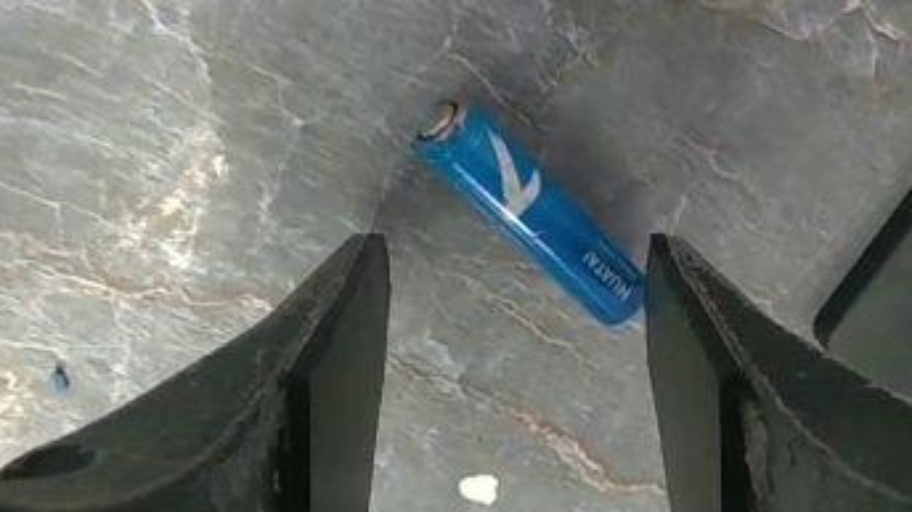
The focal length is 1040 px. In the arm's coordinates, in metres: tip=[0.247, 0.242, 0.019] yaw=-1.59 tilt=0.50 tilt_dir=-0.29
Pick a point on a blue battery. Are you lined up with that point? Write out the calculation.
Blue battery: pixel (494, 173)
Spot straight below the gripper: (512, 255)
Error right in the picture ≈ -0.002 m
Error up in the picture ≈ 0.013 m
Picture right, in the arm's axes = (cos(yaw), sin(yaw)) = (cos(-1.59), sin(-1.59)) = (-0.019, -1.000)
Picture up, in the arm's axes = (-sin(yaw), cos(yaw)) = (1.000, -0.019)
Move = error right × picture right + error up × picture up = -0.002 × (-0.019, -1.000) + 0.013 × (1.000, -0.019) = (0.013, 0.002) m
New position = tip + move = (0.247, 0.242) + (0.013, 0.002) = (0.260, 0.244) m
Length of the move = √(0.013² + 0.002²) = 0.013 m
Lined up (within 0.02 m)? 0.013 < 0.02, so yes
